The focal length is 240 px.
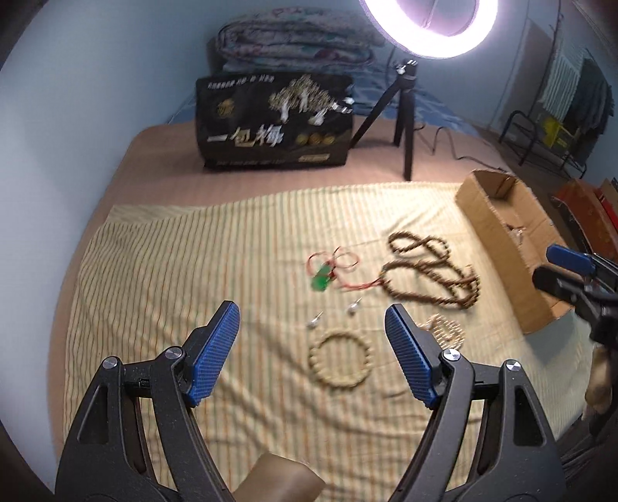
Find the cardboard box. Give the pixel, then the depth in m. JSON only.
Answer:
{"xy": [509, 247], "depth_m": 0.228}

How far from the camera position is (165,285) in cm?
22.6

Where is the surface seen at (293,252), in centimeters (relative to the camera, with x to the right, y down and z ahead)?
(-1.8, 0.9, 26.7)

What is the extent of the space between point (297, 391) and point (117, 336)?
0.203 m

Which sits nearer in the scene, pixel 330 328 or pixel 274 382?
pixel 274 382

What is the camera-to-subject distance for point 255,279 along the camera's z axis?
0.244 meters

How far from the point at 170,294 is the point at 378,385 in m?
0.230

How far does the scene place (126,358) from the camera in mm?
173

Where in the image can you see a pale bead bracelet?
(340, 359)

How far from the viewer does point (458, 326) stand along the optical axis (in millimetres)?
219

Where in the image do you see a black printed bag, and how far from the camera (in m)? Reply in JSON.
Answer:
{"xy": [274, 123], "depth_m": 0.310}

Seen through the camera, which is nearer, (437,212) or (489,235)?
(489,235)

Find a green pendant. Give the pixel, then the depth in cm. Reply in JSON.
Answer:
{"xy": [324, 276], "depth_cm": 25.2}

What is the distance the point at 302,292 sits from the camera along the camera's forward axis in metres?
0.240

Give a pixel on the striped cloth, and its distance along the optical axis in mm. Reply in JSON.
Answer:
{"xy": [192, 270], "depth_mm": 242}

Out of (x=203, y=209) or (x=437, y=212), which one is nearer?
(x=203, y=209)

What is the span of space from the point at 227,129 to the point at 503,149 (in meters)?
2.052

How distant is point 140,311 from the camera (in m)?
0.204

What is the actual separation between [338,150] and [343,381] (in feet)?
1.031

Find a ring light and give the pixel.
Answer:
[429, 23]

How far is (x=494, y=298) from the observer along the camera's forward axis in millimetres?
240

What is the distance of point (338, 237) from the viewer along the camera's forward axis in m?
0.284

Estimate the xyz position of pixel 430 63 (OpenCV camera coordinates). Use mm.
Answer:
(860, -1279, 1157)
